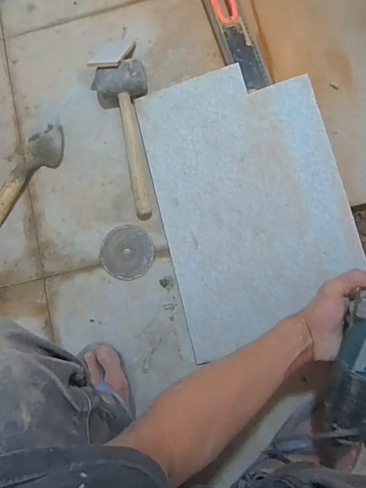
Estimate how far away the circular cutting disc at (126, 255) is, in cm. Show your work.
Opposite edges: (126, 224), (126, 280)
Actual span ≈ 10.4 cm
Apparent span = 280 − 224 = 56 px
Focal length ≈ 370 px
Distance = focal length × actual span / apparent span = 370 × 10.4 / 56 = 68.7 cm
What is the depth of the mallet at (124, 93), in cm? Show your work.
Opposite edges: (99, 68), (149, 218)
Actual span ≈ 28.7 cm
Apparent span = √((149 − 99)² + (218 − 68)²) = 158 px
Distance = focal length × actual span / apparent span = 370 × 28.7 / 158 = 67.2 cm
